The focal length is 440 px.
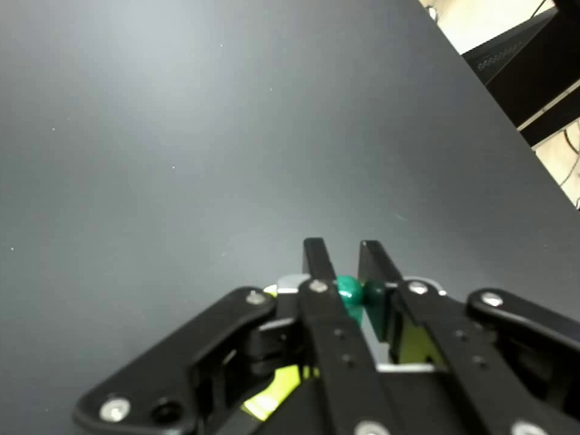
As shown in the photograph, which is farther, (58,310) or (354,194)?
(354,194)

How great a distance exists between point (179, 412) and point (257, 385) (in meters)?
0.039

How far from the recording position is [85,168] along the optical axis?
14.86 inches

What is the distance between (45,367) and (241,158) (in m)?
0.235

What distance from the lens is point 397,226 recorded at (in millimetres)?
423

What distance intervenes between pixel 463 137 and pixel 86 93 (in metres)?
0.379

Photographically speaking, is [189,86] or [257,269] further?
[189,86]

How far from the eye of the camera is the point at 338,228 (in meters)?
0.409

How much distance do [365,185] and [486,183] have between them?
13.0 centimetres

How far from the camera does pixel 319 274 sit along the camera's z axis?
0.140 m

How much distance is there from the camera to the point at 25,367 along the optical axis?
12.37 inches

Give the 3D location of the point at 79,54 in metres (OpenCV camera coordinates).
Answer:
(-0.202, -0.156, 0.416)

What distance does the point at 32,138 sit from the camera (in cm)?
37.6

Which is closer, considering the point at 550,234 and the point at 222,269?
the point at 222,269

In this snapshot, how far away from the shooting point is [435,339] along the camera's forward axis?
0.098 metres

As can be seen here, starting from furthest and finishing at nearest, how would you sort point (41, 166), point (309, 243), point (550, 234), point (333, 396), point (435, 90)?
point (435, 90)
point (550, 234)
point (41, 166)
point (309, 243)
point (333, 396)

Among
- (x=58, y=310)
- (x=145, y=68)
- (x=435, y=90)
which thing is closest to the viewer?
(x=58, y=310)

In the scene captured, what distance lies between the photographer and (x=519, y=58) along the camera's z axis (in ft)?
2.024

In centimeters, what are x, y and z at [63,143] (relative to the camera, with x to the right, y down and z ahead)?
(-19.9, -6.5, 38.1)

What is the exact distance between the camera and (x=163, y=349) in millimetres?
98

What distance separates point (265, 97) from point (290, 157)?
0.229 feet

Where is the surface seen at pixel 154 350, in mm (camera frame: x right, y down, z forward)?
(-30, 30, 98)

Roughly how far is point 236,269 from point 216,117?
0.151 m
